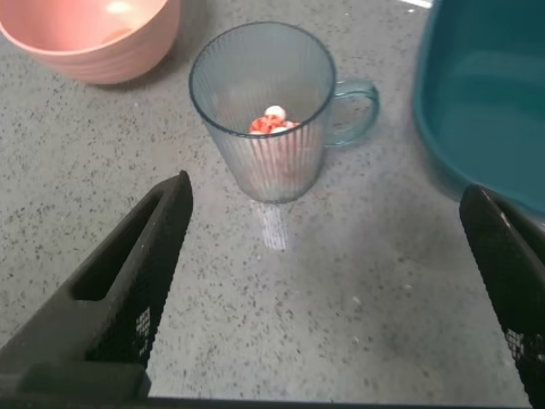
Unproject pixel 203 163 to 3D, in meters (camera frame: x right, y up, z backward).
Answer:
(-0.058, 0.035, -0.318)

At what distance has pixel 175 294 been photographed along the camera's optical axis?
0.904 ft

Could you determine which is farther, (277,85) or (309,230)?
(309,230)

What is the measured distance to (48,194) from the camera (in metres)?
0.318

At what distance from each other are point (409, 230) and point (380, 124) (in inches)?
3.90

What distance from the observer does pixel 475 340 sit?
0.799 ft

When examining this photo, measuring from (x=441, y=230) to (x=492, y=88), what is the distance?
14.7 centimetres

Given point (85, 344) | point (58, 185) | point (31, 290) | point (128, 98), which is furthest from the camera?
point (128, 98)

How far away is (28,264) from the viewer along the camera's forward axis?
0.295 metres

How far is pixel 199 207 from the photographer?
30.2 cm

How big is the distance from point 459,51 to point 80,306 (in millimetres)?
345

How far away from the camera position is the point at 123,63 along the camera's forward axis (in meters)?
0.303

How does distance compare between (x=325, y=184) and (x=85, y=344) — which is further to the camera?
(x=325, y=184)

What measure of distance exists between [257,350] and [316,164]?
136 millimetres

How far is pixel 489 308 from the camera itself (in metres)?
0.251

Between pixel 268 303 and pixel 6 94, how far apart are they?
0.322 metres

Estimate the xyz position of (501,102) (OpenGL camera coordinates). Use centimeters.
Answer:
(20.2, 9.0, -31.2)

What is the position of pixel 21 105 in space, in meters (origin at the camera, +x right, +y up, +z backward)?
(-0.235, 0.093, -0.359)

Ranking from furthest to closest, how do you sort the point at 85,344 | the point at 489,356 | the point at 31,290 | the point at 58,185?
the point at 58,185
the point at 31,290
the point at 489,356
the point at 85,344

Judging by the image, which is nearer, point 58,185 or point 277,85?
point 277,85

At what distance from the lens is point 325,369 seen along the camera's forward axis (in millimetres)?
246

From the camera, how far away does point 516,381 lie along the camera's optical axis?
23.1cm

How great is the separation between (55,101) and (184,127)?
0.429ft
